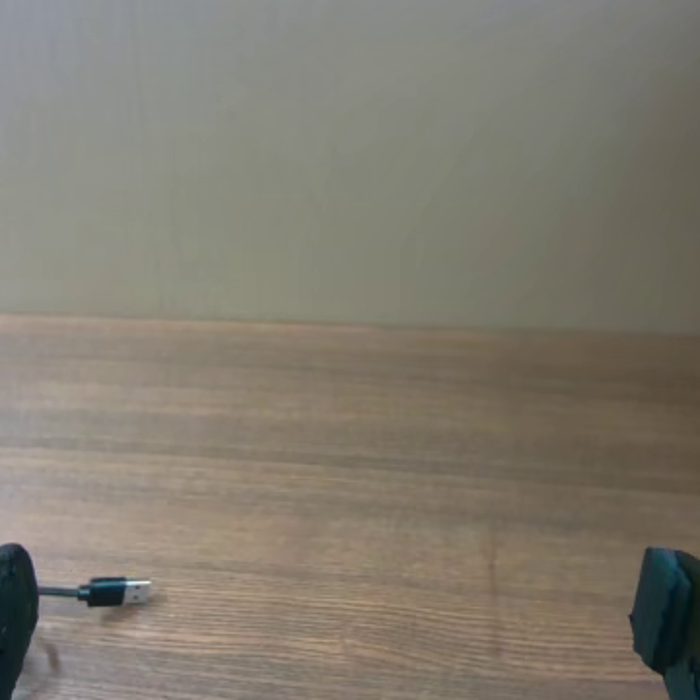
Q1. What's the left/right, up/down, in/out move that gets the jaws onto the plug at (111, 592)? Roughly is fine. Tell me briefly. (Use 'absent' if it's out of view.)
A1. To get to the plug at (111, 592): 0.12 meters left, 0.17 meters down and 0.16 meters forward.

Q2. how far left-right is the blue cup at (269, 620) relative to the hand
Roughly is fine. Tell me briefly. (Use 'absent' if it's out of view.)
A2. absent

